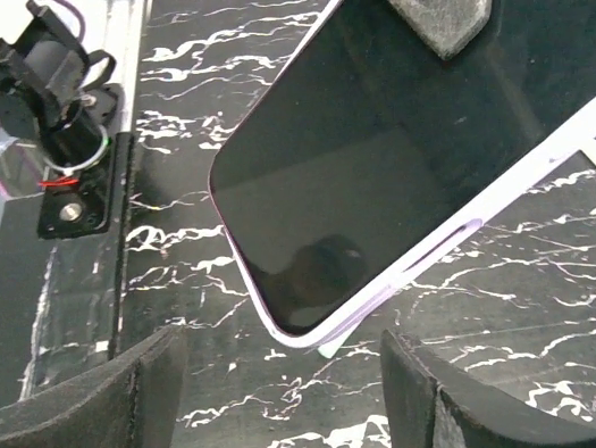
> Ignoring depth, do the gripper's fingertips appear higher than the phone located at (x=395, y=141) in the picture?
No.
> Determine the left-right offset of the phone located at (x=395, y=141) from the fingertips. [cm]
Best guess: 2.9cm to the right.
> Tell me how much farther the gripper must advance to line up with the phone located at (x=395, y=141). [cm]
It's 1.8cm.
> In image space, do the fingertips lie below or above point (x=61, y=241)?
In the photo, the fingertips are below point (x=61, y=241).
